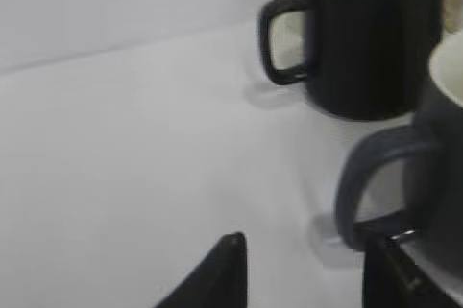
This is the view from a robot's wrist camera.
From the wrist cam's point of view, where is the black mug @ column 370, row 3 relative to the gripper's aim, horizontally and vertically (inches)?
right by 1.5 / up by 2.1
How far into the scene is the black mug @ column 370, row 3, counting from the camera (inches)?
9.8
